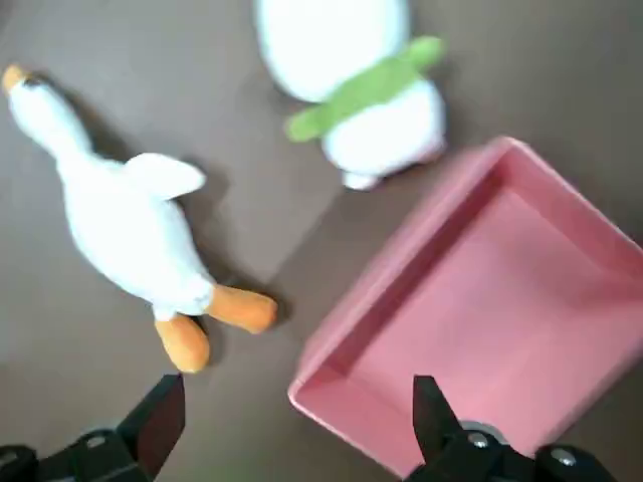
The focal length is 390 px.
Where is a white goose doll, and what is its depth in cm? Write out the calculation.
Location: (128, 226)
Edge pixels: (72, 236), (195, 167)
Span in the image = sqrt((195 - 72)^2 + (236 - 167)^2) = 141 px
Physical span ≈ 13.5 cm
Depth = focal length * physical span / span in the image = 390 * 13.5 / 141 = 37.3 cm
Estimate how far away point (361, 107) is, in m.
0.350
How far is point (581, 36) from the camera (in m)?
0.403
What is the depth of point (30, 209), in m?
0.433
